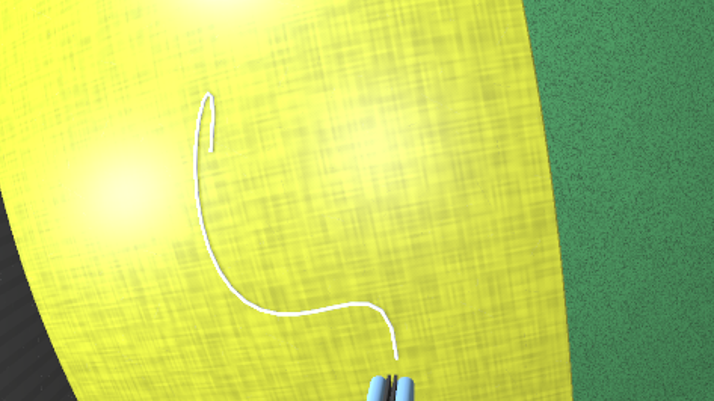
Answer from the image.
(1) How far is the surface at (512, 342) from where the fingertips are (centimetres)? A rough figure will do.
Solution: 34 centimetres
(2) How far forward of the tool tip is the surface at (420, 266), along the tool axis (centimetres)? A rough figure will do.
Solution: 29 centimetres
(3) Is my end effector aligned on the surface at (420, 266) inside 3 centimetres? Yes or no?
Solution: no
